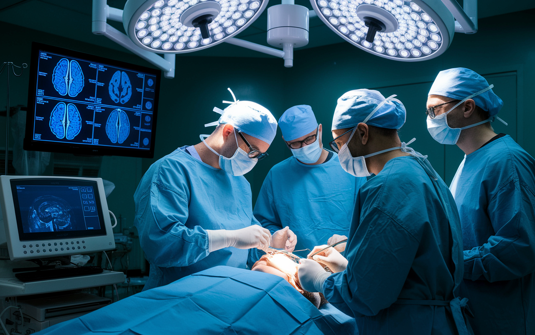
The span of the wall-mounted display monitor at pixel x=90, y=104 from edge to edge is 0.6 m.
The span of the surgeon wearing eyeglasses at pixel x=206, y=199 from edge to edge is 0.6 m.
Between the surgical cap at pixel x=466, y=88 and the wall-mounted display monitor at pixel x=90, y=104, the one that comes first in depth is the surgical cap.
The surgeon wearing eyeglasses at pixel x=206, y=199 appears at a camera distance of 2.3 m.
